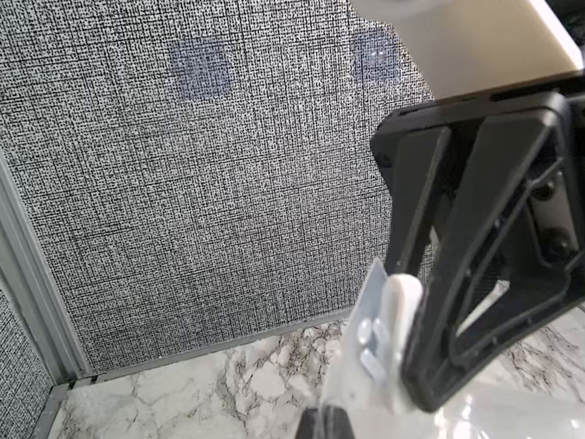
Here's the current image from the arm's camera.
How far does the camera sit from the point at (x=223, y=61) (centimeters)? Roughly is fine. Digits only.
50
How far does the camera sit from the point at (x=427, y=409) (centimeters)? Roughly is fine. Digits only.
10
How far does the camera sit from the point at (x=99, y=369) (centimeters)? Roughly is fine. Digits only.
64
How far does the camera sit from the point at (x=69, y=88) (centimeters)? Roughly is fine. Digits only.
48
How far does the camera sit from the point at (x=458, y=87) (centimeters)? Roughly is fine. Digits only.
14
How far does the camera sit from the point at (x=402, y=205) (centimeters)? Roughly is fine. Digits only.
13
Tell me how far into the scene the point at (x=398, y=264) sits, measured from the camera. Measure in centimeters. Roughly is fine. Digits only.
12
